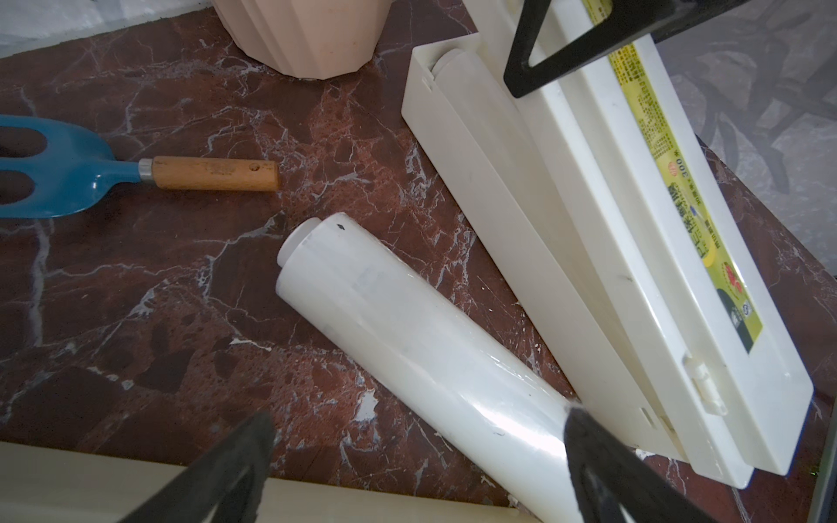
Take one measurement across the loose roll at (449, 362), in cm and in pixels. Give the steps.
True size: about 6.4 cm
Endpoints: (410, 408), (479, 327)
Size in the image = sqrt((479 - 410)^2 + (408 - 327)^2) = 106 px
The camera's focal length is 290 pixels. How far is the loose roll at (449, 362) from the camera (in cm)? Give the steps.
Depth = focal length * true size / size in the image = 290 * 6.4 / 106 = 17.5 cm
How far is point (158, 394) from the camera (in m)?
0.18
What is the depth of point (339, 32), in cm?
24.7
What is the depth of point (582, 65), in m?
0.14
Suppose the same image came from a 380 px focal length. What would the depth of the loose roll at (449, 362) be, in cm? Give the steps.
Depth = focal length * true size / size in the image = 380 * 6.4 / 106 = 22.9 cm
